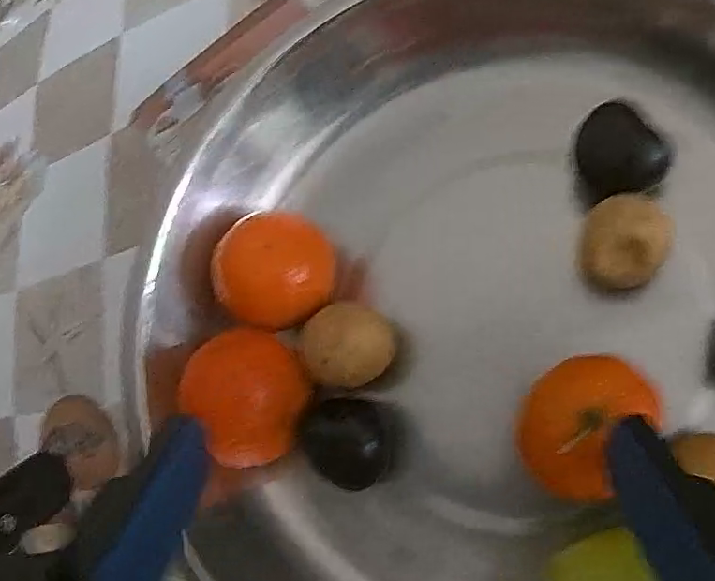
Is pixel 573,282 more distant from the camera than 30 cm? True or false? false
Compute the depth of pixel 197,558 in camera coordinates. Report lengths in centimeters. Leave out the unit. 14.9
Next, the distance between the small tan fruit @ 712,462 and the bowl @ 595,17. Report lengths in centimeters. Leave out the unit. 13.5
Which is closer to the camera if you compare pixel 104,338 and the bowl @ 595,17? bowl @ 595,17
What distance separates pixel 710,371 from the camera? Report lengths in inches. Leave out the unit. 5.4
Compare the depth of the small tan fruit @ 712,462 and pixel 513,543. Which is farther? pixel 513,543
